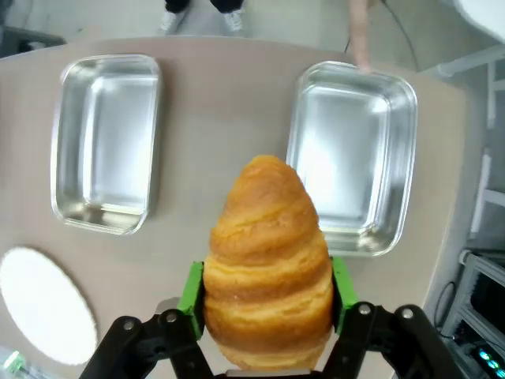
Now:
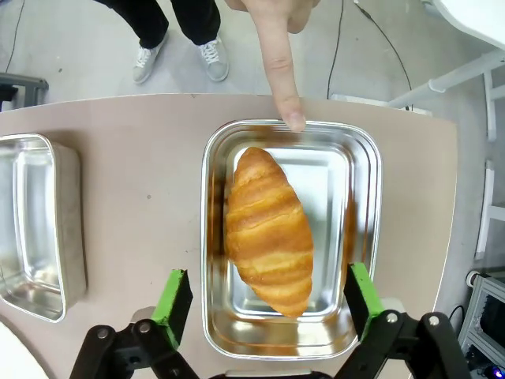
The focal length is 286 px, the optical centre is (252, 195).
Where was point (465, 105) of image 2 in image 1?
[469, 93]
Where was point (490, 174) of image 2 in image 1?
[487, 160]
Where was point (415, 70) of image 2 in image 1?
[424, 56]
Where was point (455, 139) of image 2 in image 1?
[464, 103]
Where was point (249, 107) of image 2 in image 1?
[318, 59]
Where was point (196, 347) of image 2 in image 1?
hidden
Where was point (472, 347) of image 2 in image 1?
[462, 322]
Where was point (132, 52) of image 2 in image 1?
[156, 16]
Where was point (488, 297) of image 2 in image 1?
[480, 275]
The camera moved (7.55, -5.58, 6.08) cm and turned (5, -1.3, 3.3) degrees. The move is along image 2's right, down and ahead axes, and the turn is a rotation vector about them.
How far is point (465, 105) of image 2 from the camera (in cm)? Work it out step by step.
Match in image 1: (469, 93)
Lens distortion: too large to triangulate
Depth by eye ≈ 102.9 cm
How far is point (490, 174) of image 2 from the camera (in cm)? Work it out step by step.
Match in image 1: (487, 160)
Lens distortion: too large to triangulate
Depth by eye ≈ 103.1 cm
